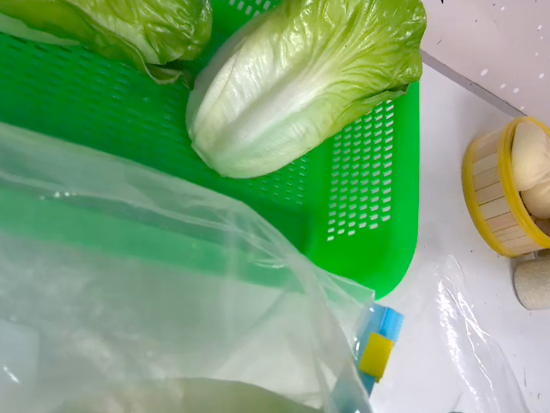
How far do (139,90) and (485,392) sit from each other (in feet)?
1.417

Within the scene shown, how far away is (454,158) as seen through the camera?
1.650 feet

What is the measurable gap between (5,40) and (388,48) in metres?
0.246

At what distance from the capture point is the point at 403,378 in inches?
14.66

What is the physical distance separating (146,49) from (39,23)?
58mm

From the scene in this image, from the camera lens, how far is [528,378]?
456mm

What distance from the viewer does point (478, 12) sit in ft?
1.725

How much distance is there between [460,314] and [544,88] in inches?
16.77

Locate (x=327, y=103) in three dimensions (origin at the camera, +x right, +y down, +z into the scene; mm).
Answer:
(39, -67, 295)

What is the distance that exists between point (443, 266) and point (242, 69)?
296 millimetres

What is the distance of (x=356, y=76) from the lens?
0.957 ft

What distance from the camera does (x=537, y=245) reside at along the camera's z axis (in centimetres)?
45.1

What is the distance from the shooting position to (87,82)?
0.325 meters

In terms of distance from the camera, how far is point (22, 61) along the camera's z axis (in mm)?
310

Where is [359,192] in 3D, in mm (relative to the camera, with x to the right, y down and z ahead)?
(74, -11, 348)

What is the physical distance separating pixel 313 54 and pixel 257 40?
3.7 centimetres

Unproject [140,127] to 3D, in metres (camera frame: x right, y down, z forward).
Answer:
(-0.093, -0.051, 0.333)

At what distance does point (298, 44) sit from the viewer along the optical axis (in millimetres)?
279
